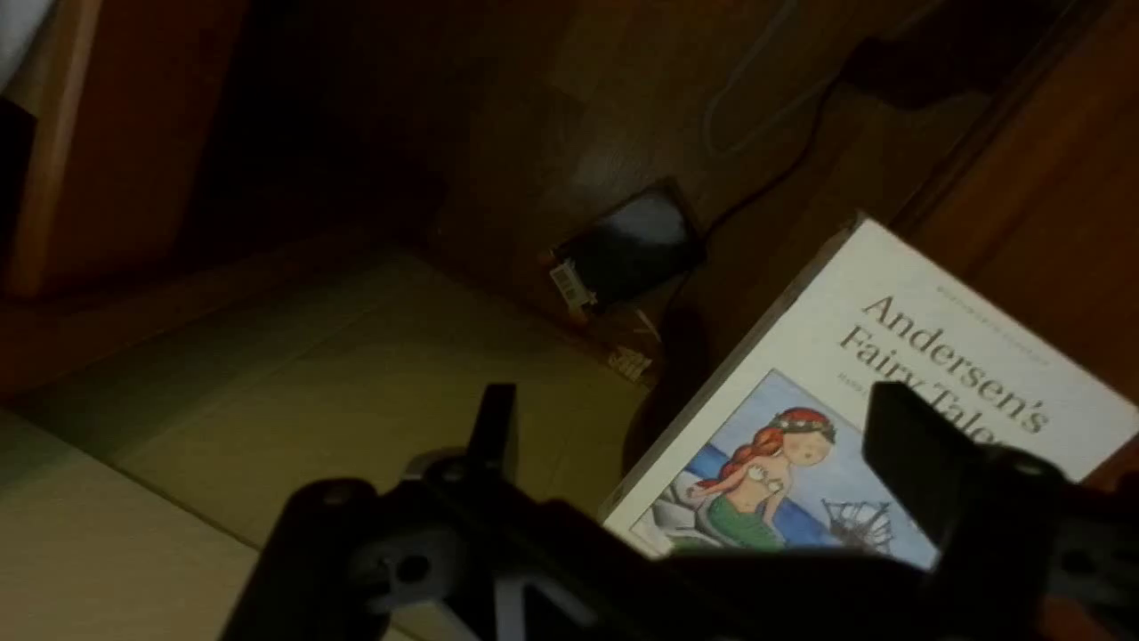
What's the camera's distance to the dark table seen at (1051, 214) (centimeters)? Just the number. 26.3
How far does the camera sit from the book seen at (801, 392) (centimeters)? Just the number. 28.4
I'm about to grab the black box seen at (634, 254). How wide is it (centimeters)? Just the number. 11.1
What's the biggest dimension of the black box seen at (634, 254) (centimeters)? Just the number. 19.1
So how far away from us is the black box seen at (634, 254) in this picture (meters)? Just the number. 0.821
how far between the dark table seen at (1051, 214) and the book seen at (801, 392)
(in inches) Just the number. 4.7
